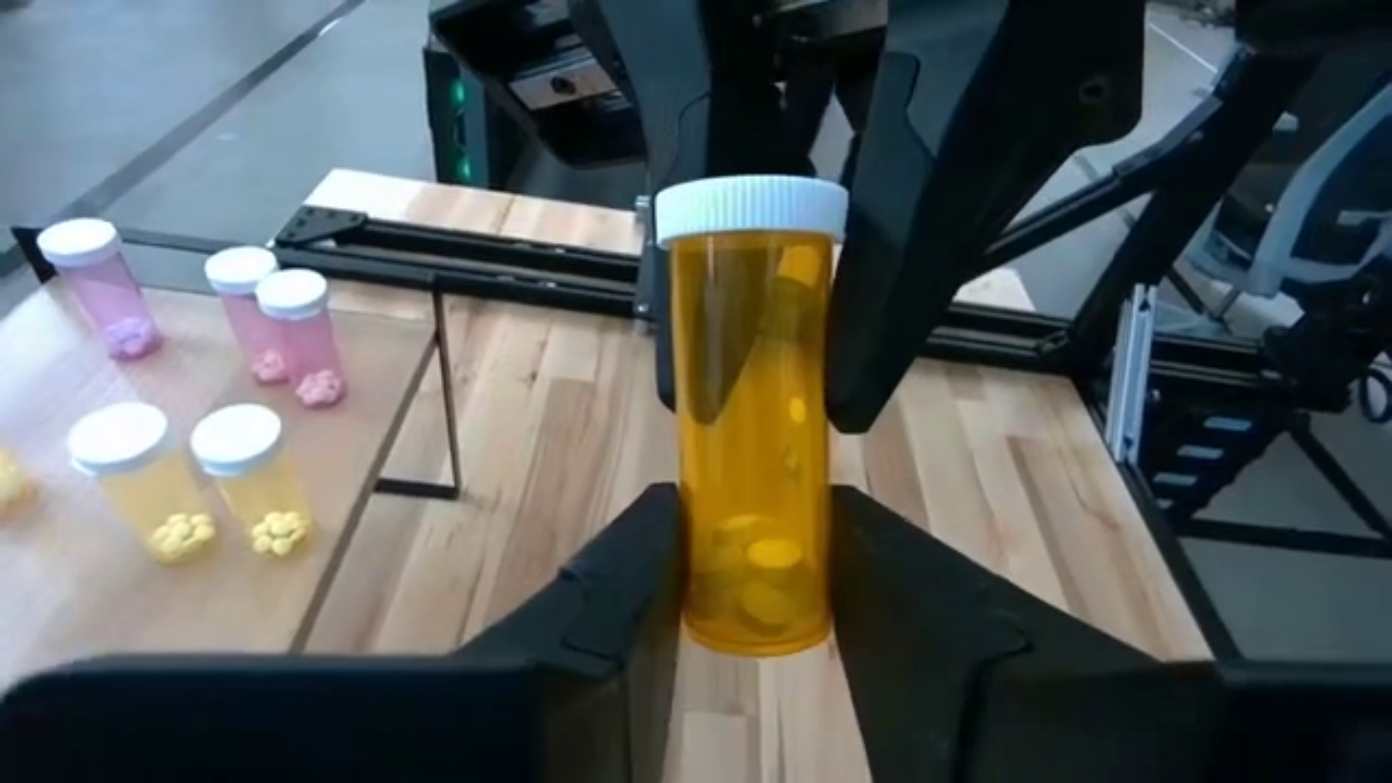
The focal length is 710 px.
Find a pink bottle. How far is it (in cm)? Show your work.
Pixel: (79, 242)
Edges: (68, 220), (137, 358)
Span in pixels = √((137 − 68)² + (358 − 220)²) = 154 px
True span ≈ 6.4 cm
Distance = focal length × true span ÷ span in pixels = 710 × 6.4 ÷ 154 = 29.5 cm
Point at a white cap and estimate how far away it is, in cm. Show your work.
Pixel: (771, 203)
Edges: (655, 214), (846, 204)
Span in pixels = √((846 − 655)² + (214 − 204)²) = 191 px
True span ≈ 2.6 cm
Distance = focal length × true span ÷ span in pixels = 710 × 2.6 ÷ 191 = 9.7 cm
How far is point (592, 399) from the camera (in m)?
0.55
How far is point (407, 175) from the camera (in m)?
2.25
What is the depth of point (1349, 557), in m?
1.59
